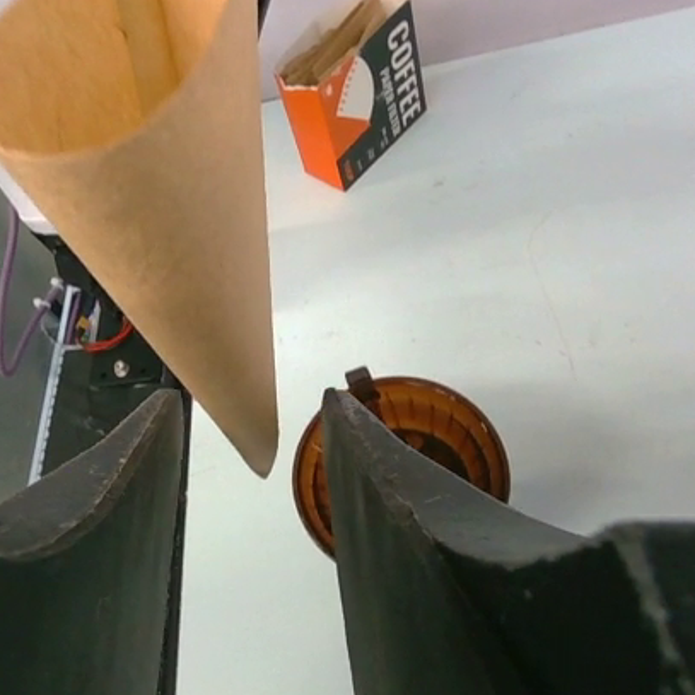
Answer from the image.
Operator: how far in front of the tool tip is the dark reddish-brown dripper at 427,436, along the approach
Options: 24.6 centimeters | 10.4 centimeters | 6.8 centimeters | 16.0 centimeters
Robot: 10.4 centimeters
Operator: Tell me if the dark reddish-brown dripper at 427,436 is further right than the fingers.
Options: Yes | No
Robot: Yes
